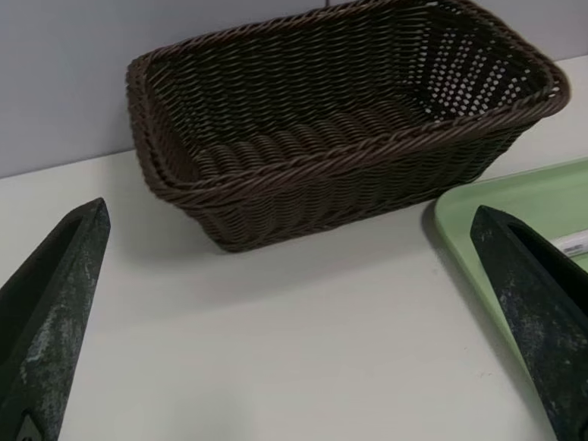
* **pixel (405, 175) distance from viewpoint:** 359mm
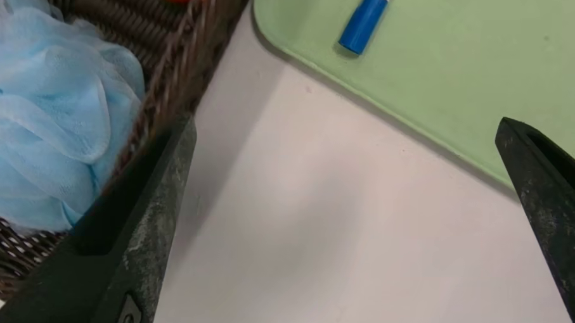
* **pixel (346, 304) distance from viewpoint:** 292mm
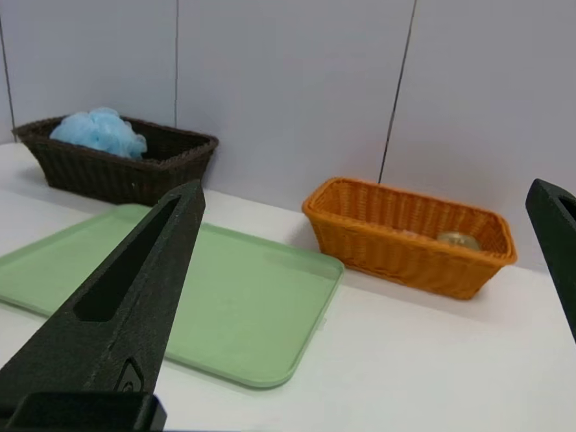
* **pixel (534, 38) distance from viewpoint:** 559mm
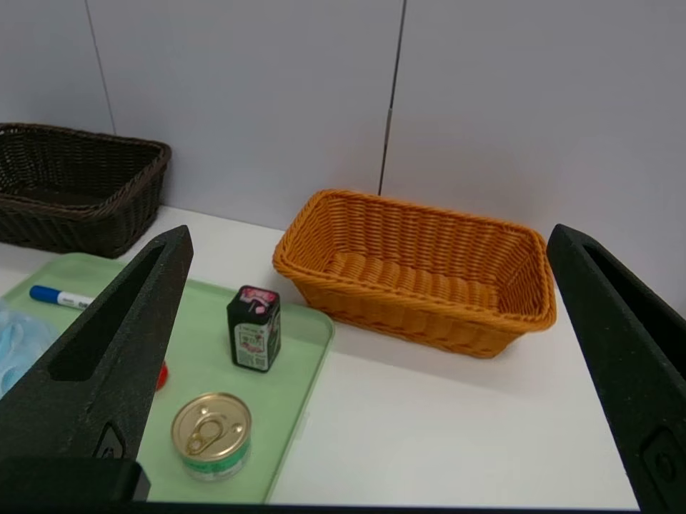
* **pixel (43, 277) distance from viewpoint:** 563mm
